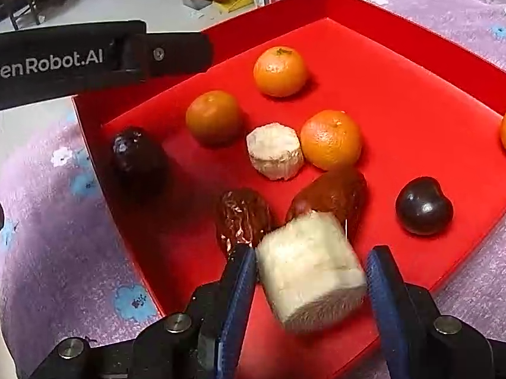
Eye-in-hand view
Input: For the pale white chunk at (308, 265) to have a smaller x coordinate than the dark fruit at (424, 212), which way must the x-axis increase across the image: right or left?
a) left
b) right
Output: b) right
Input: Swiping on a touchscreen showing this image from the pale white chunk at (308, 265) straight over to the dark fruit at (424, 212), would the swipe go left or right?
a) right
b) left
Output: a) right
